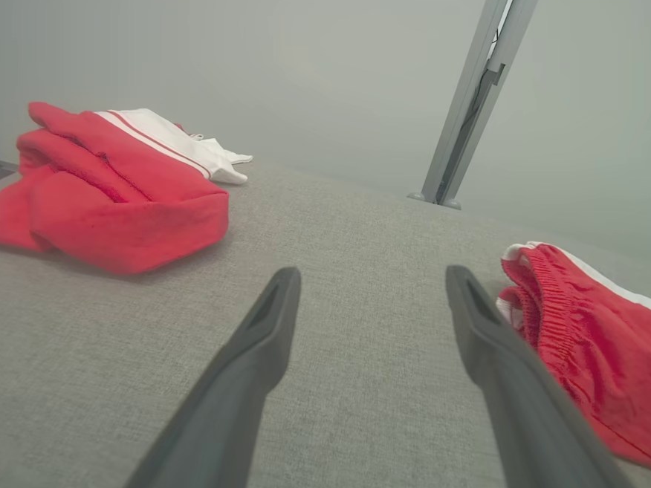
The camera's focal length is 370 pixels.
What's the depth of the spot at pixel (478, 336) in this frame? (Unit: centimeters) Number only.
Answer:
7.3
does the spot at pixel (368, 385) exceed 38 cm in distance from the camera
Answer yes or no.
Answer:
No
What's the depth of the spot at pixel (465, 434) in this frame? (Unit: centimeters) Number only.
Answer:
19.0
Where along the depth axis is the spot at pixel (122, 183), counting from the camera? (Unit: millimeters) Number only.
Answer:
281
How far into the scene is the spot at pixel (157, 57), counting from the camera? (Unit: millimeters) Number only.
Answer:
638
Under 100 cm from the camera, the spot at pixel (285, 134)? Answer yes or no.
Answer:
Yes
